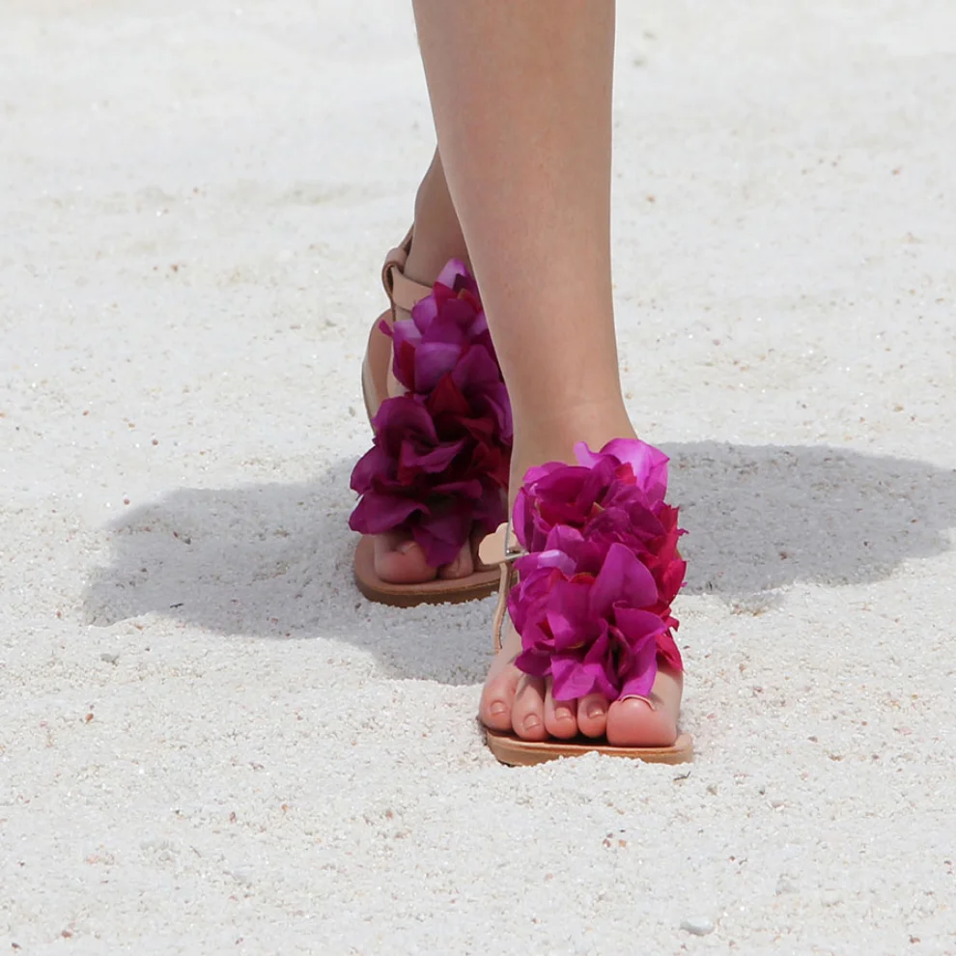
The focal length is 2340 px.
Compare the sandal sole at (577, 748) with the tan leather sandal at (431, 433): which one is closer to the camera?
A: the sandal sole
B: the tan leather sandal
A
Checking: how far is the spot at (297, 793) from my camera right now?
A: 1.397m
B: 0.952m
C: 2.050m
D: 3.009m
B
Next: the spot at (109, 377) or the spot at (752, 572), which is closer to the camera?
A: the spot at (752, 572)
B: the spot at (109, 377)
A
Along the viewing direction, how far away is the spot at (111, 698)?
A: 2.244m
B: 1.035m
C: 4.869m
B
